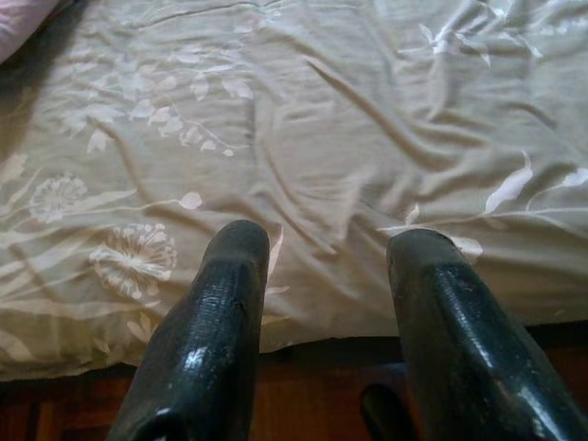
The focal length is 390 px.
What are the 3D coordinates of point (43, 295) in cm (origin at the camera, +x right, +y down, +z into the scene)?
(-23.8, 7.2, 36.1)

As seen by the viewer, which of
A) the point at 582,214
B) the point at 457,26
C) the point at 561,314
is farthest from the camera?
the point at 457,26

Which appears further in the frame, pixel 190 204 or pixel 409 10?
pixel 409 10

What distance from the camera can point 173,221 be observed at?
0.369 metres

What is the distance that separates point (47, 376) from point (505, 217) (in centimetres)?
48.8

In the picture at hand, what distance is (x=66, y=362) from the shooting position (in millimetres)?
384

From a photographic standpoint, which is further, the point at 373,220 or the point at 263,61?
the point at 263,61

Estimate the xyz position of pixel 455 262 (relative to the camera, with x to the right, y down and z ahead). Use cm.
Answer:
(3.2, 0.8, 7.4)

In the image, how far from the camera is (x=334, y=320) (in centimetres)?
35.3

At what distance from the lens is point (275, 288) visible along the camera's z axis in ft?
1.145

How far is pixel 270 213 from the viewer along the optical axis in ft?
1.186

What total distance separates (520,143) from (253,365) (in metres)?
0.371

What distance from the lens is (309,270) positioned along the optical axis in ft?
1.133

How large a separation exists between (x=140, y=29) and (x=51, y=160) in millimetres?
195

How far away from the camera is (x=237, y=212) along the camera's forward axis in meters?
0.365

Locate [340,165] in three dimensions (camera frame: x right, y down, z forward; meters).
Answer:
(0.044, -0.054, 0.369)

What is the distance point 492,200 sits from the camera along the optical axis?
338 mm

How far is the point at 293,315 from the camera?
0.349 metres

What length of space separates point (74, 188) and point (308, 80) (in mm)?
271

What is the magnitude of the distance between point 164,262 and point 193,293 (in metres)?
0.309

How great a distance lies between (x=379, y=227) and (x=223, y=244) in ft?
0.897

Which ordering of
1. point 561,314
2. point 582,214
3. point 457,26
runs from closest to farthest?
point 582,214
point 561,314
point 457,26

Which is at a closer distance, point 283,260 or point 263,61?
point 283,260
